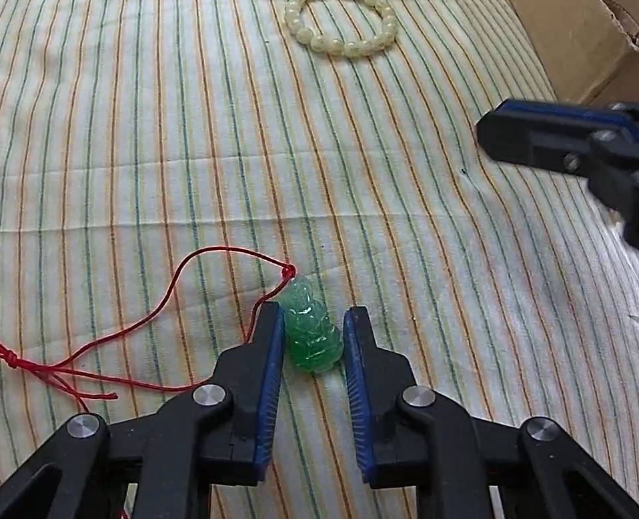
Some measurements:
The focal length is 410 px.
For the spot at (539, 260) and the spot at (353, 293), which is farther from the camera?
(A) the spot at (353, 293)
(B) the spot at (539, 260)
B

depth from camera for the spot at (517, 430)
(A) 7.5cm
(B) 4.8cm
A

Is the camera closer to the spot at (232, 30) than to the spot at (100, 375)?
(A) Yes
(B) No
B

